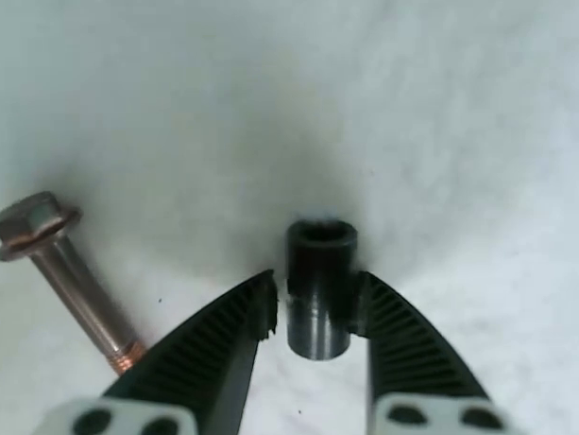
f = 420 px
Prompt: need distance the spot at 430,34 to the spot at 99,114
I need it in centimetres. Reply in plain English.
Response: Measured in 3D, the distance from the spot at 430,34 to the spot at 99,114 is 8.0 centimetres.

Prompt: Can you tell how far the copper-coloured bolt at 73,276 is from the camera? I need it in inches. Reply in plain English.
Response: Along the camera's viewing axis, the copper-coloured bolt at 73,276 is 4.3 inches out.

